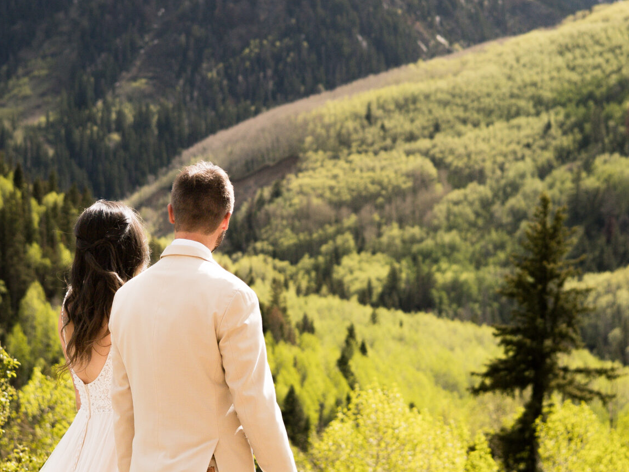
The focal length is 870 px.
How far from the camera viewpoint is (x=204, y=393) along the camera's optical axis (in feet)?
19.5

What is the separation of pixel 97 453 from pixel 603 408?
7658cm

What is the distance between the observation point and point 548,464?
36405mm

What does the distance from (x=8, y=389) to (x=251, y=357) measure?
9.75 meters

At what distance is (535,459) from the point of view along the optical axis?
3685cm

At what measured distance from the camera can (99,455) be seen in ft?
24.2

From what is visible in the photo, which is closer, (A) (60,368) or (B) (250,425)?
(B) (250,425)

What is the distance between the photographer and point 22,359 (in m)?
76.0

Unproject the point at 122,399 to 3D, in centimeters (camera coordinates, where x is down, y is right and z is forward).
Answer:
(115, -137, 626)

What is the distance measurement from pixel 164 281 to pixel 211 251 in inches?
15.7

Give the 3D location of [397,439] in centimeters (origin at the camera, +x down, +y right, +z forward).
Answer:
(635, 258, 2835)

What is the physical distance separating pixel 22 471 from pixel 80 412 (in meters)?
5.57

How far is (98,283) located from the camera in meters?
7.06

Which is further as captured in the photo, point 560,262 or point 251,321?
point 560,262

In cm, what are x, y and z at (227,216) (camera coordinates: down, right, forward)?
(-14, -60, 600)

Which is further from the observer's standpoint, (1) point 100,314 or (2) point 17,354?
(2) point 17,354

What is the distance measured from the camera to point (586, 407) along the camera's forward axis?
39.8 meters

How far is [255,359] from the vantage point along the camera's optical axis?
5.72 meters

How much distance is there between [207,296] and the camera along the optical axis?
5719 mm

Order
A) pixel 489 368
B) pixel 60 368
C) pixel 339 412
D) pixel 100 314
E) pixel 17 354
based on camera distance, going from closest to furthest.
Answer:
pixel 100 314, pixel 60 368, pixel 339 412, pixel 489 368, pixel 17 354

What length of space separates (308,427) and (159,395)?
73.9 m

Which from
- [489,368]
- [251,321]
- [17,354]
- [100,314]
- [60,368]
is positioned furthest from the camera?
[17,354]

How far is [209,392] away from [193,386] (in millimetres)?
118
